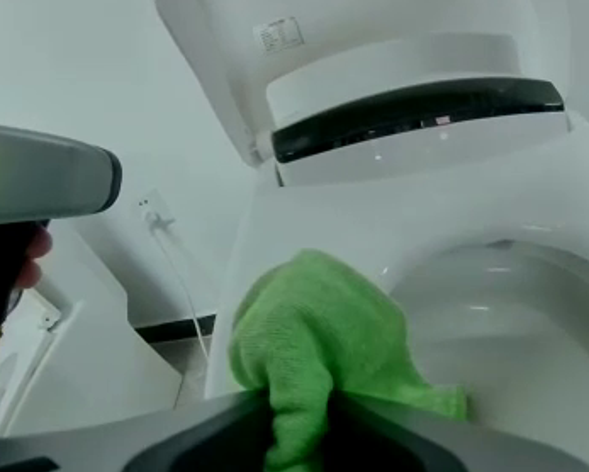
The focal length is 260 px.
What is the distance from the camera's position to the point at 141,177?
1.614 feet

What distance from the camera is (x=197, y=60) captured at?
23.6 cm

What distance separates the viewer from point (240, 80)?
0.276 m

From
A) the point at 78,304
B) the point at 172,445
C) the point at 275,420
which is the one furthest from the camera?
the point at 78,304

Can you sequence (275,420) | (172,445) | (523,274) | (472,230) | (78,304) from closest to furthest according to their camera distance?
(172,445), (275,420), (472,230), (523,274), (78,304)

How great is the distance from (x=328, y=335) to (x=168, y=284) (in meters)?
0.677

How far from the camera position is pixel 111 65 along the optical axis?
36.0 cm

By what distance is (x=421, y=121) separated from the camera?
0.196m

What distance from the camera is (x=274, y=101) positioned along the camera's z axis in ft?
0.927

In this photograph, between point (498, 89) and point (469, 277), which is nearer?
point (498, 89)

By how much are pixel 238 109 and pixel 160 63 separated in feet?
0.750

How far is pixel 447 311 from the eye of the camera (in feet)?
0.918

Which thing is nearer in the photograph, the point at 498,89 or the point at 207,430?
the point at 207,430

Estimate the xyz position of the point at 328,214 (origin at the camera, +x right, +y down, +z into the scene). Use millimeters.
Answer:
(27, -17, 203)

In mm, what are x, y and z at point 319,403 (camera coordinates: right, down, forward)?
(10, 63, 84)

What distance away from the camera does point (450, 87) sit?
196mm

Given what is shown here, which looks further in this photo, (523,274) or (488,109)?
(523,274)

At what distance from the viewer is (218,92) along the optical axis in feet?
0.851

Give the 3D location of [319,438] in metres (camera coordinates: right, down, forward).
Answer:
(0.010, 0.081, 0.083)

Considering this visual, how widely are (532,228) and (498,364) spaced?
7.89 inches

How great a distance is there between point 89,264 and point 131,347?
215 millimetres

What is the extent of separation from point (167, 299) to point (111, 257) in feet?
0.656

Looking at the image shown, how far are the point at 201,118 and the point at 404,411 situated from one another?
0.494 metres
